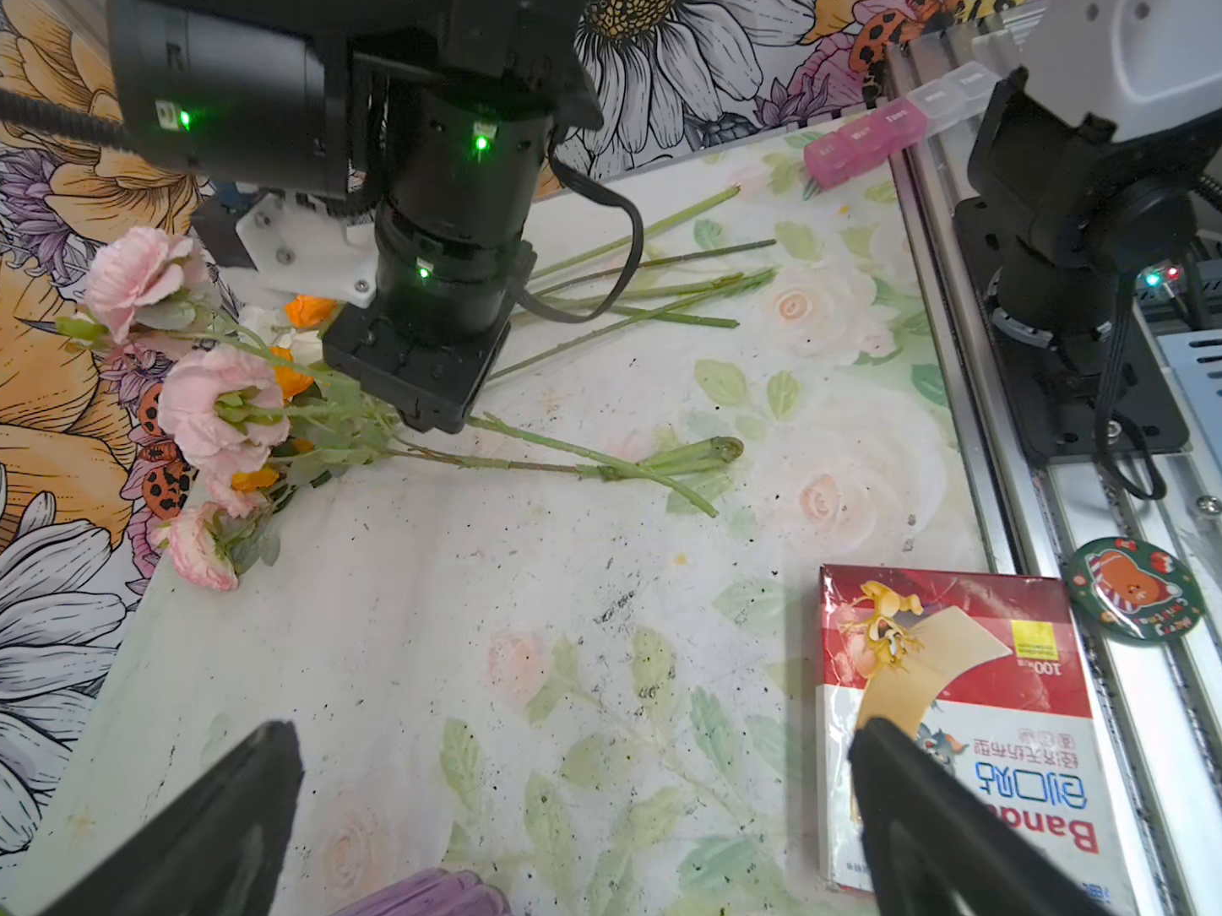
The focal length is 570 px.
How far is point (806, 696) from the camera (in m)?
0.31
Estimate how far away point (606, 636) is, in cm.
37.0
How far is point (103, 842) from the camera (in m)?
0.44
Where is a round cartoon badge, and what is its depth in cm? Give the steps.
Pixel: (1134, 589)
Endpoints: (1121, 637), (1151, 545)
Size in the image = √((1151 − 1121)² + (637 − 545)²) = 97 px
True size ≈ 4.8 cm
Depth = focal length × true size / size in the image = 570 × 4.8 / 97 = 28.2 cm
